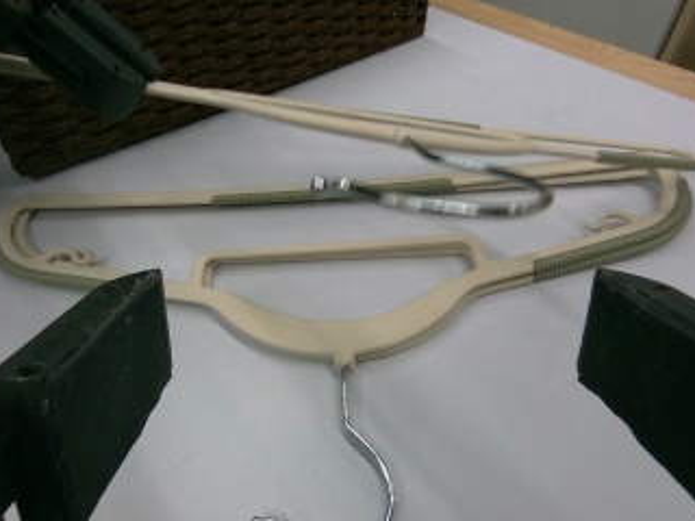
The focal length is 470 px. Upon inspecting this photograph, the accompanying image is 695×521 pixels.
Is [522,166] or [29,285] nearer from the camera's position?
[29,285]

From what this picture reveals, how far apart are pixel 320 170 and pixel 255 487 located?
203 millimetres

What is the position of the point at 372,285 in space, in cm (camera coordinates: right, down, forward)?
(1.3, 1.3, 24.9)

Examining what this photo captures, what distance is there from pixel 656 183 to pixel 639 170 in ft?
0.04

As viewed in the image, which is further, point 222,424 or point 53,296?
point 53,296

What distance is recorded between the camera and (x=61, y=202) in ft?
0.97

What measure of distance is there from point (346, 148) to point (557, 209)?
14.3 centimetres

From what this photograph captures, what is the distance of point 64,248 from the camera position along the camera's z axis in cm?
27.3

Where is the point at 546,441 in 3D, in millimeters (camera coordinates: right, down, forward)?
(80, 73, 191)

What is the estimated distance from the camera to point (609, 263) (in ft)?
0.84

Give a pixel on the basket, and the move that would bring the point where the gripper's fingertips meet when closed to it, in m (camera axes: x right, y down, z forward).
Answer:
(253, 44), offset (-0.076, -0.169, 0.239)

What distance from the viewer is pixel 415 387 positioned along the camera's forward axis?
20.8cm

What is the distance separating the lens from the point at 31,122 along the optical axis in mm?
294

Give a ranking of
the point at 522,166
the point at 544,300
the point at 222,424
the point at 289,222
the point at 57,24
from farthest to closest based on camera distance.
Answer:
the point at 522,166 → the point at 289,222 → the point at 544,300 → the point at 222,424 → the point at 57,24

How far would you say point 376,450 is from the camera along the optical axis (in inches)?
7.49

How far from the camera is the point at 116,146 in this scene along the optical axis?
33.3cm

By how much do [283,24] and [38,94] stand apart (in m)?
0.18

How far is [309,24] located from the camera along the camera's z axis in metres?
0.37
